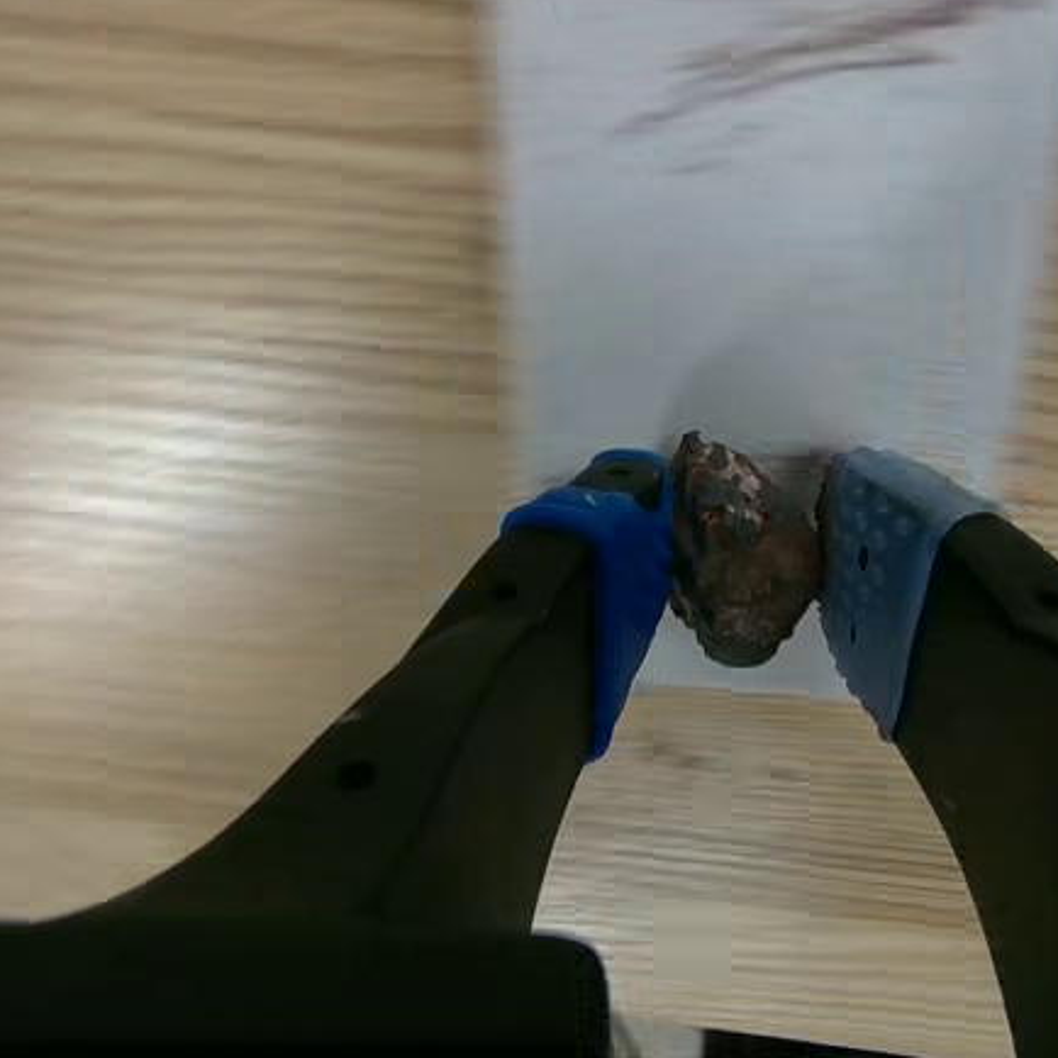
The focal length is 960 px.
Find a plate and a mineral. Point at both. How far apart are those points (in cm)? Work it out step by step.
Plate: pixel (788, 254), depth ≈ 11.3 cm
Mineral: pixel (734, 561), depth ≈ 13.1 cm
Offset in the image plane ≈ 3.8 cm
Depth offset = 13.1 - 11.3 = 1.8 cm
Straight-line distance = √(offset in the image plane² + depth offset²) = √(3.8² + 1.8²) = 4.2 cm
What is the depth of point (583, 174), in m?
0.112
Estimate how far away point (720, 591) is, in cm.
13.2
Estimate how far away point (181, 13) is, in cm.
11.3
